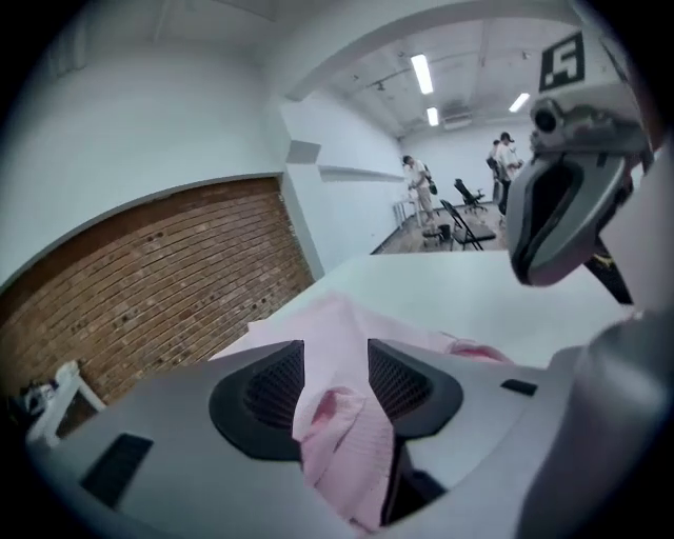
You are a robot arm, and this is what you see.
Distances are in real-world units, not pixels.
[INFO] dist the spot at pixel 441,141 to the spot at pixel 279,367: 6.7 metres
[INFO] depth of the spot at pixel 412,135: 4.4 metres
[INFO] est. distance the spot at pixel 214,322 to the spot at pixel 412,135: 7.0 metres
[INFO] the spot at pixel 214,322 vs the spot at pixel 374,133 farther: The spot at pixel 374,133
[INFO] distance from camera to the spot at pixel 389,327: 0.2 metres
